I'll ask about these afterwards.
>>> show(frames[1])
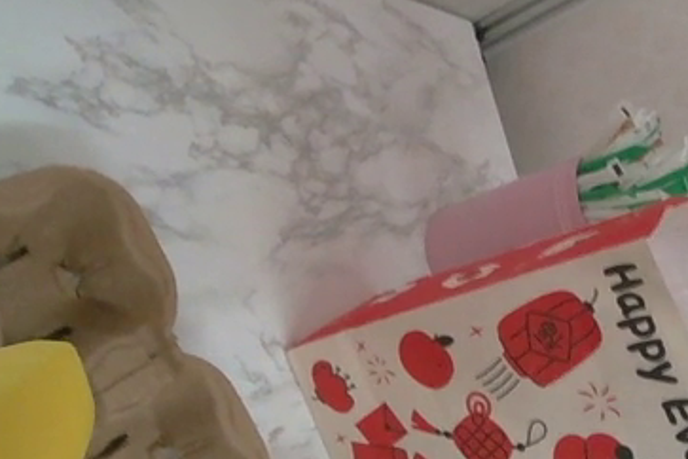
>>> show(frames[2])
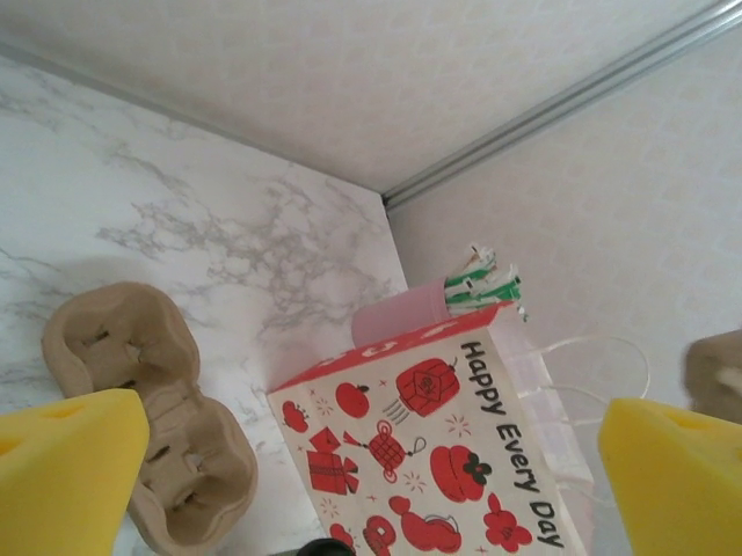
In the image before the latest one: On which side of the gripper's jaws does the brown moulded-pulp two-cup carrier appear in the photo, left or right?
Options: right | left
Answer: left
